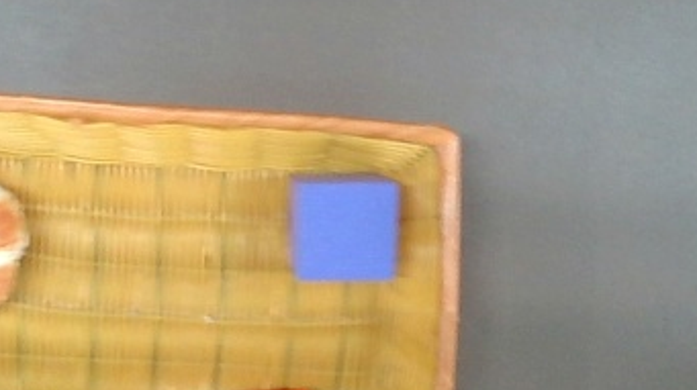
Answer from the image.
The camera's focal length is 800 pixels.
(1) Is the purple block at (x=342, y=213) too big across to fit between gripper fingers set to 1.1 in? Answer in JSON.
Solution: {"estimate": true}
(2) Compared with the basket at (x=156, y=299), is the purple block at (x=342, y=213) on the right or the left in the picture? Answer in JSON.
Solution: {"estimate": "right"}
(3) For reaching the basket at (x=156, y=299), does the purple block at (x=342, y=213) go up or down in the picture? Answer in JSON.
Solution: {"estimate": "down"}
